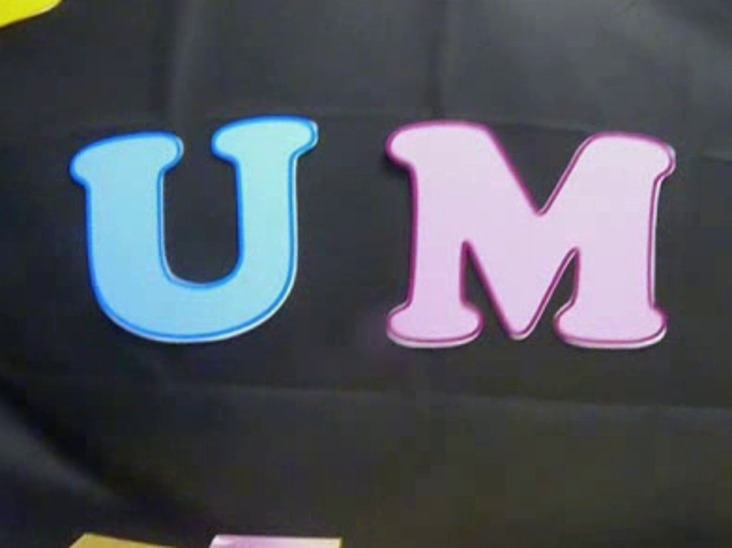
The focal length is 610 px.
Along the viewing direction, how far away is the point at column 586, row 367 (centimeters)? Return JSON. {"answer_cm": 74.2}
What's the as-the-crow-flies distance from the point at column 405, row 73 to the point at column 622, row 492 (centimeters)? Return JSON. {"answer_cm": 70.2}
How far away from the viewer does the point at column 622, row 492 sit (centimeters)? Return JSON. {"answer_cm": 73.7}
Give me the range from the camera to the point at column 656, row 530. Use centimeters. Return JSON. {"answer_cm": 73.4}
distance from camera to the point at column 109, row 302 (centimeters)? Return JSON. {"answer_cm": 81.8}
Can you tell how far the point at column 416, row 374 is from the camera (centimeters)? Return JSON. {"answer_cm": 76.5}
